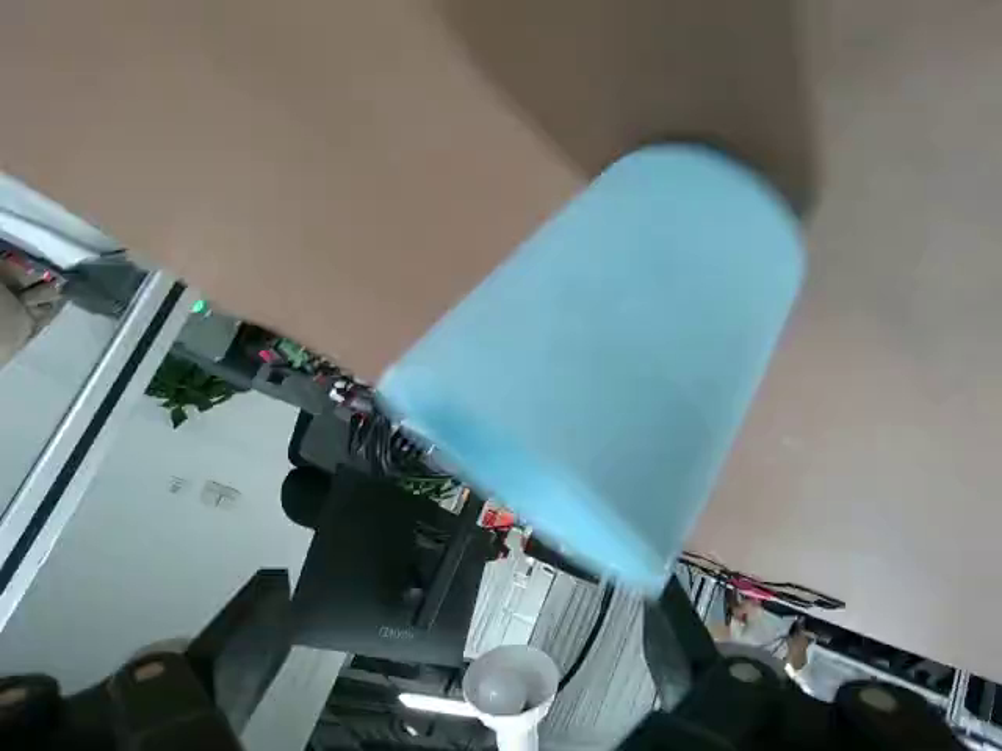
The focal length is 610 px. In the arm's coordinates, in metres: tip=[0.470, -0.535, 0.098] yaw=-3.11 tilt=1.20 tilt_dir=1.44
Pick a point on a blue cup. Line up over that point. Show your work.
Blue cup: pixel (603, 360)
Where the gripper would land: (621, 227)
Gap right in the picture ≈ 0.009 m, ignoring height (the point only appears left of the landing spot because of the viewpoint)
Gap up in the picture ≈ 0.056 m, ignoring height (the point only appears below the landing spot because of the viewpoint)
Picture right, in the arm's axes = (cos(yaw), sin(yaw)) = (cos(-3.11), sin(-3.11)) = (-1.000, -0.032)
Picture up, in the arm's axes = (-sin(yaw), cos(yaw)) = (0.032, -1.000)
Move = gap right × picture right + gap up × picture up = 0.009 × (-1.000, -0.032) + 0.056 × (0.032, -1.000) = (-0.007, -0.056) m
Goal = tip + move = (0.470, -0.535) + (-0.007, -0.056) = (0.463, -0.591) m
Distance to move = √((-0.007)² + (-0.056)²) = 0.056 m
Lined up before moving (within 0.02 m)? 0.056 ≥ 0.02, so no
